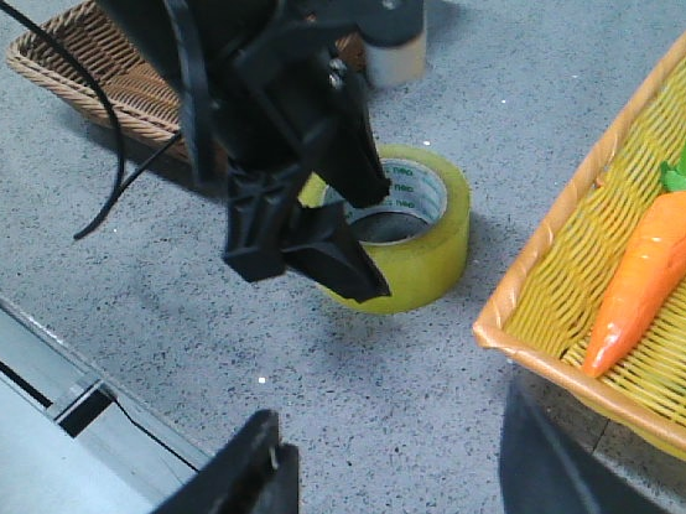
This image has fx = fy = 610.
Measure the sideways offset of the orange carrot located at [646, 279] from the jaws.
right: 14.3 cm
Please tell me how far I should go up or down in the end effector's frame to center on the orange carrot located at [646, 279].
down: 4.8 cm
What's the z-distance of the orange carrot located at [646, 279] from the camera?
~34.3 cm
